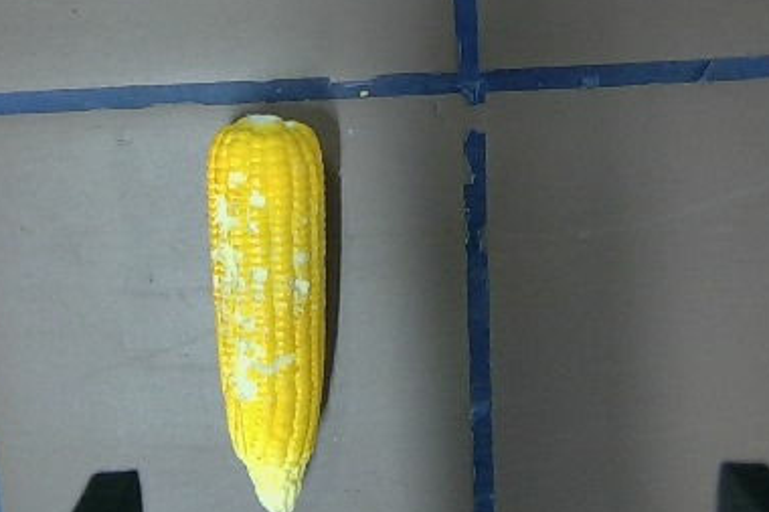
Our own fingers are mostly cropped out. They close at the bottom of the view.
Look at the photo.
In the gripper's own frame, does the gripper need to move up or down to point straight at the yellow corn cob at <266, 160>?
Up.
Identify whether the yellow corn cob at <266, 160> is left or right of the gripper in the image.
Left.
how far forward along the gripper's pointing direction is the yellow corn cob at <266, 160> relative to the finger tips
22.2 centimetres.
